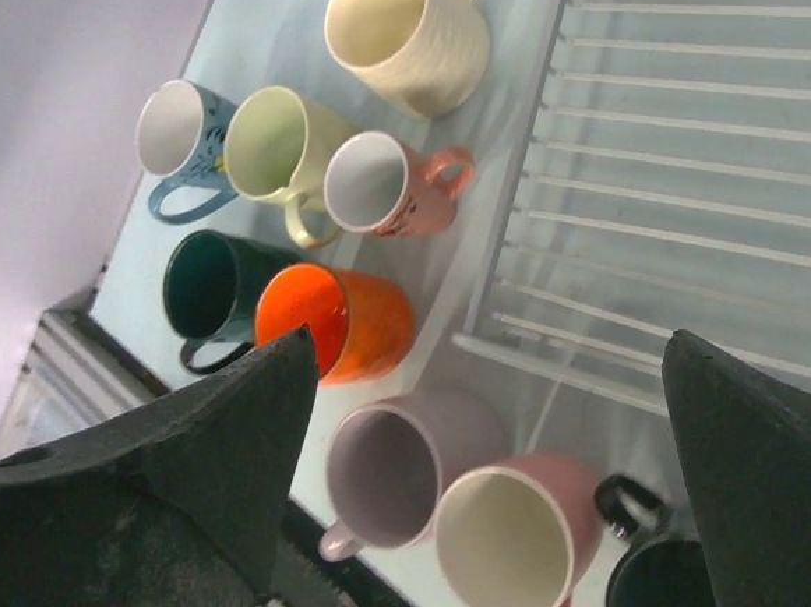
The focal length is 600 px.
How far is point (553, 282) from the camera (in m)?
0.430
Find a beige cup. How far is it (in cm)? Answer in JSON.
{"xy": [286, 133], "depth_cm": 48.3}
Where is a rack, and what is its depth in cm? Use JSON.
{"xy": [796, 168], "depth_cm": 37.0}
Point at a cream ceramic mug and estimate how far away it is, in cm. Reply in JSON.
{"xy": [401, 66], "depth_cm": 41.7}
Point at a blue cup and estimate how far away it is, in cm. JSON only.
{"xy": [187, 112], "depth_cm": 48.0}
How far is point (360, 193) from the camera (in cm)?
41.9
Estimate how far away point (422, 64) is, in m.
0.424
